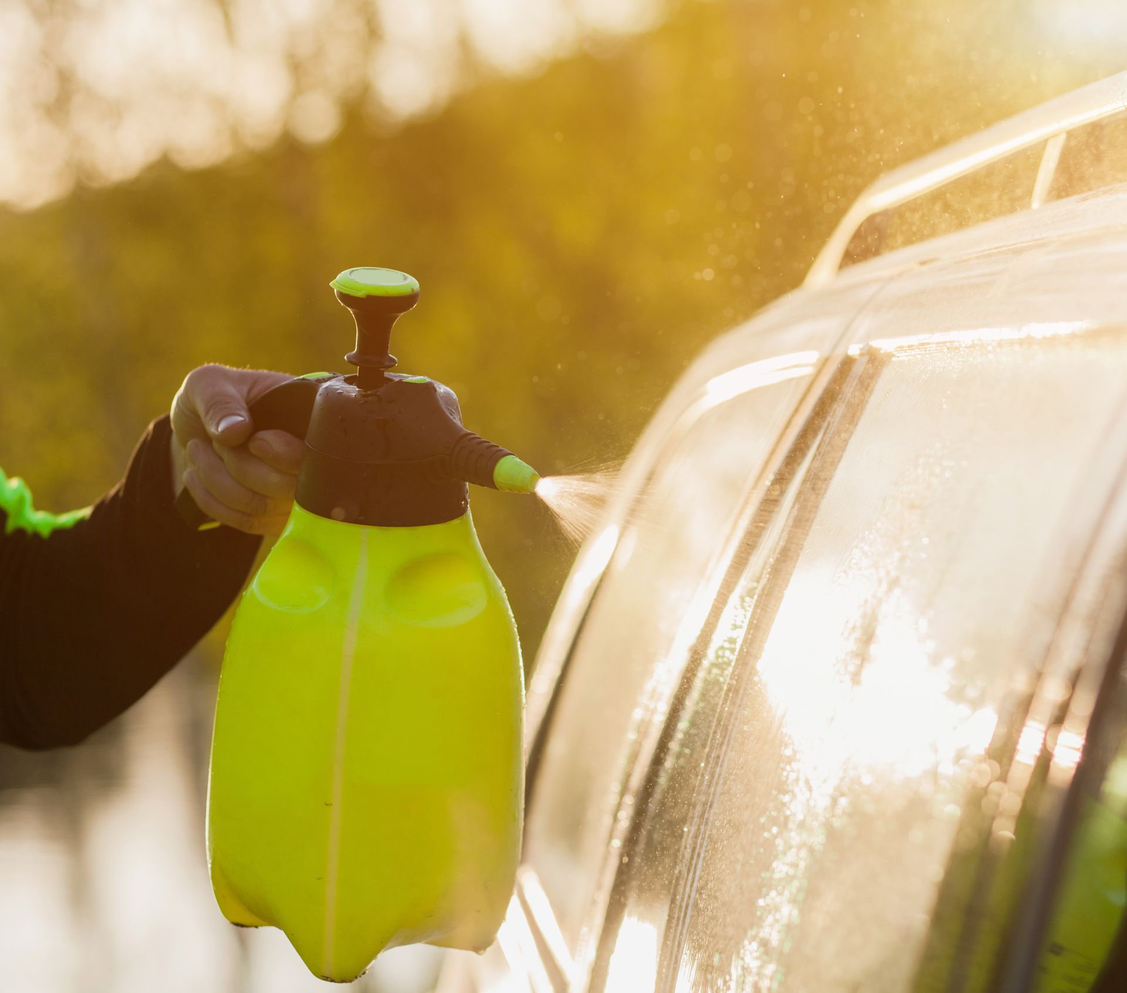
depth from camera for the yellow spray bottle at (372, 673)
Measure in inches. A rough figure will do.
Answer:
I'd say 29 inches.
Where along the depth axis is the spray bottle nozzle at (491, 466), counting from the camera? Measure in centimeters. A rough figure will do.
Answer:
73 centimeters, roughly.
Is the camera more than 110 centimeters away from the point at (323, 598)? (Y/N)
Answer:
N.
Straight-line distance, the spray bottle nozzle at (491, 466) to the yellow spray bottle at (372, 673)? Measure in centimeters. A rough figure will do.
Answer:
They're about 11 centimeters apart.
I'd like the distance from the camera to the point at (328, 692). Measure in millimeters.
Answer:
Depth: 731 millimeters.
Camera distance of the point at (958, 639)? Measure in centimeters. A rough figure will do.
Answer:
The depth is 62 centimeters.
